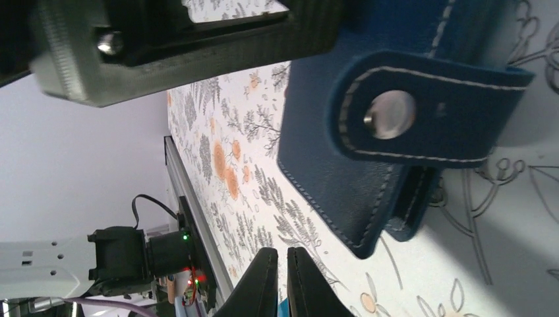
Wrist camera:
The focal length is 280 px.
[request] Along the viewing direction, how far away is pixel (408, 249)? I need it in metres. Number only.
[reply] 0.101
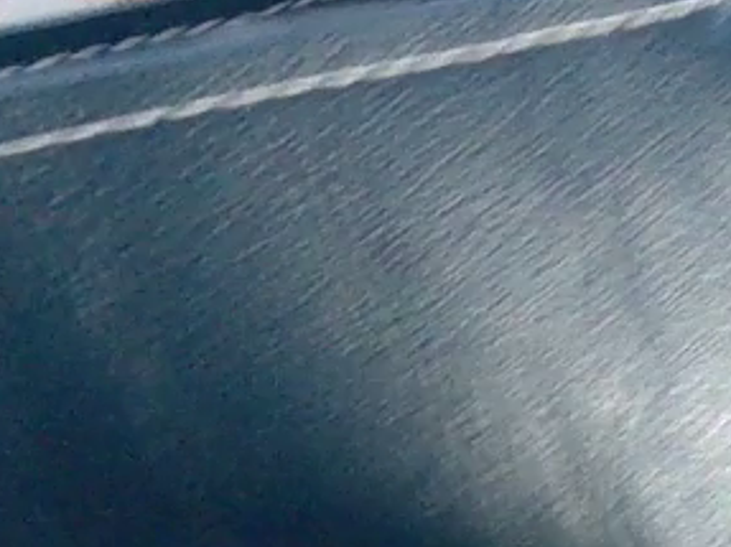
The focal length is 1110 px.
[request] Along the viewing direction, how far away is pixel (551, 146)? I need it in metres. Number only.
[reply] 0.071
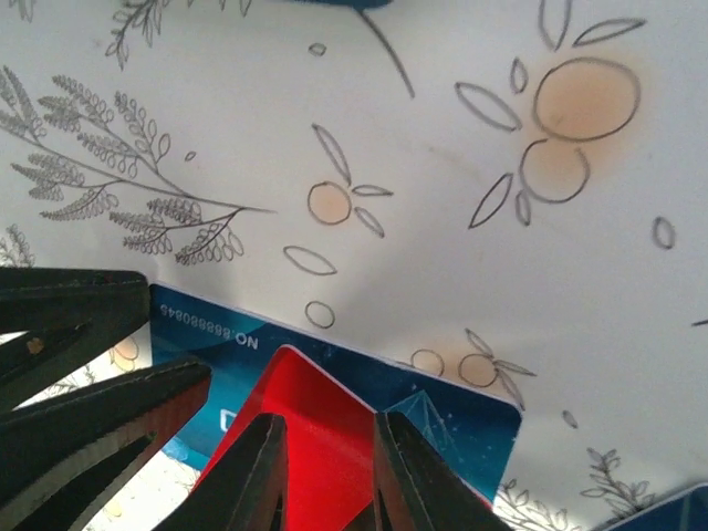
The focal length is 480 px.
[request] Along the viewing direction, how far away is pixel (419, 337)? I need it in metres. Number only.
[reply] 0.088
